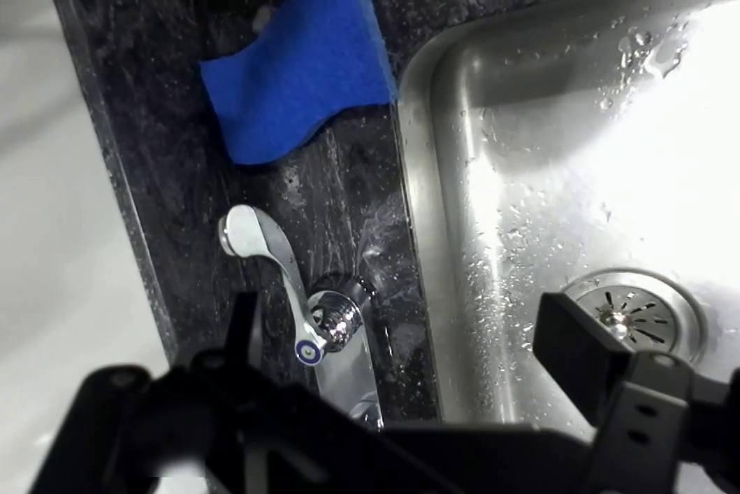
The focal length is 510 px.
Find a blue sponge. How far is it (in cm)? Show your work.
Location: (297, 84)
Opposite edges: (215, 113), (379, 31)
Apparent span = √((379 - 215)² + (113 - 31)²) = 183 px
Actual span ≈ 11.2 cm
Distance = focal length · actual span / apparent span = 510 · 11.2 / 183 = 31.2 cm
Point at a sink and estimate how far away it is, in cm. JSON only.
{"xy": [422, 209], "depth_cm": 35.5}
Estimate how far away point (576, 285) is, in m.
0.44
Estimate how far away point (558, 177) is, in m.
0.41
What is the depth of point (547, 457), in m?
0.09
